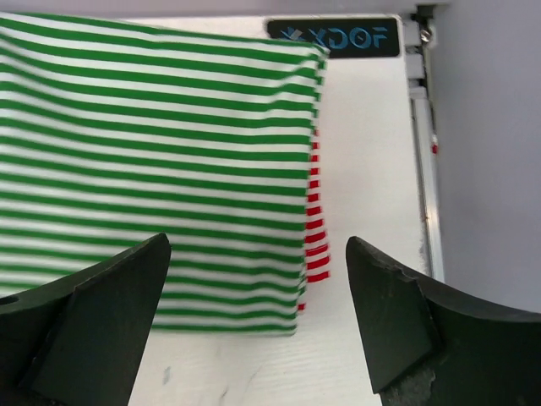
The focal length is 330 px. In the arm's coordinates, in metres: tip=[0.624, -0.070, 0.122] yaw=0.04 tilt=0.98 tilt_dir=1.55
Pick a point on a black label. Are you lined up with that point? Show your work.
Black label: at (350, 37)
Going straight down, the gripper lands at: (251, 242)
Offset right in the picture ~ 0.078 m
Offset up in the picture ~ 0.164 m
Picture right, in the arm's axes = (cos(yaw), sin(yaw)) = (cos(0.04), sin(0.04)) = (0.999, 0.040)
Picture up, in the arm's axes = (-sin(yaw), cos(yaw)) = (-0.040, 0.999)
Move = offset right * picture right + offset up * picture up = 0.078 * (0.999, 0.040) + 0.164 * (-0.040, 0.999) = (0.071, 0.167) m
New position = tip + move = (0.624, -0.070) + (0.071, 0.167) = (0.695, 0.097) m
Distance to move = sqrt(0.071**2 + 0.167**2) = 0.181 m
Lined up (within 0.02 m)? 0.181 >= 0.02, so no
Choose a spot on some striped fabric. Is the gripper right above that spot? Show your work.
Striped fabric: at (144, 131)
Going straight down, the gripper lands at: (251, 242)
Offset right in the picture ~ -0.078 m
Offset up in the picture ~ 0.078 m
Picture right, in the arm's axes = (cos(yaw), sin(yaw)) = (cos(0.04), sin(0.04)) = (0.999, 0.040)
Picture up, in the arm's axes = (-sin(yaw), cos(yaw)) = (-0.040, 0.999)
Move = offset right * picture right + offset up * picture up = -0.078 * (0.999, 0.040) + 0.078 * (-0.040, 0.999) = (-0.081, 0.075) m
New position = tip + move = (0.624, -0.070) + (-0.081, 0.075) = (0.543, 0.005) m
Distance to move = sqrt((-0.081)**2 + 0.075**2) = 0.110 m
Lined up (within 0.02 m)? 0.110 >= 0.02, so no
